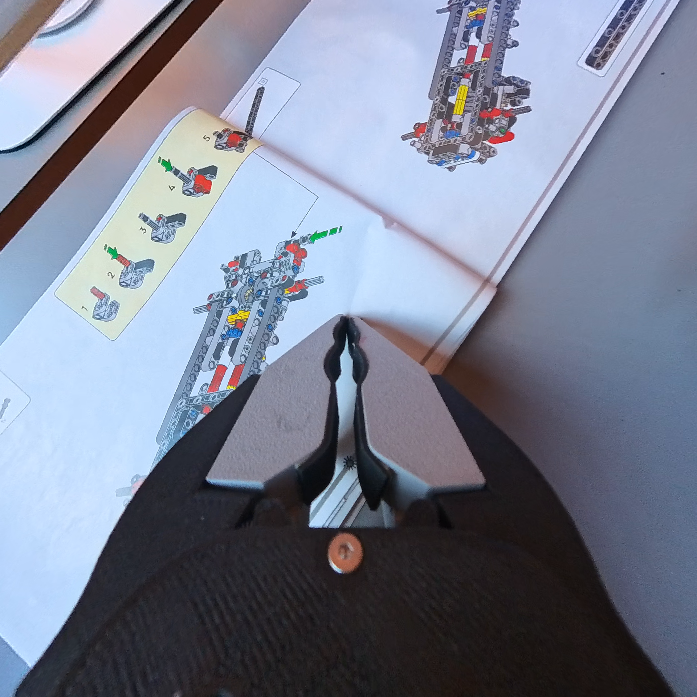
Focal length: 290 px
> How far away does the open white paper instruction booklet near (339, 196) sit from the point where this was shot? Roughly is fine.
Approximately 15 centimeters.
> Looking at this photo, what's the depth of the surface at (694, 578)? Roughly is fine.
Approximately 12 centimeters.
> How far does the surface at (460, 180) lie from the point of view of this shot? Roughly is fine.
Approximately 16 centimeters.
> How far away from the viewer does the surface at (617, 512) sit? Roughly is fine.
Approximately 13 centimeters.
